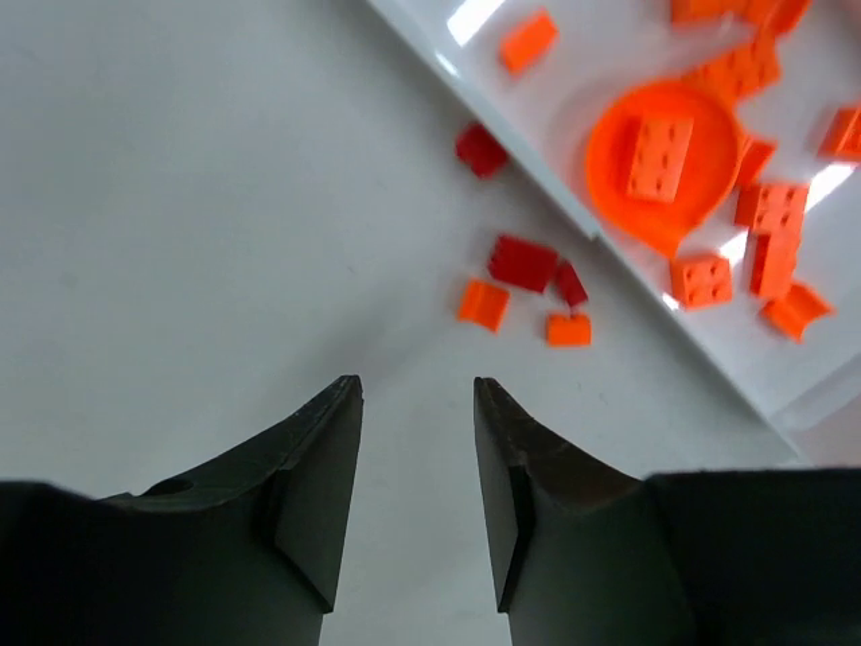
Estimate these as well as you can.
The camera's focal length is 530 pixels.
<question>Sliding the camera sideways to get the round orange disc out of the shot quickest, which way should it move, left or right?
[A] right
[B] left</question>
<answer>[B]</answer>
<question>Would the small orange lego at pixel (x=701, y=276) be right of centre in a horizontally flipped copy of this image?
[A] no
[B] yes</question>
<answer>[A]</answer>
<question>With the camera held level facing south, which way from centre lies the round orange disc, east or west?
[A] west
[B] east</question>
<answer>[A]</answer>
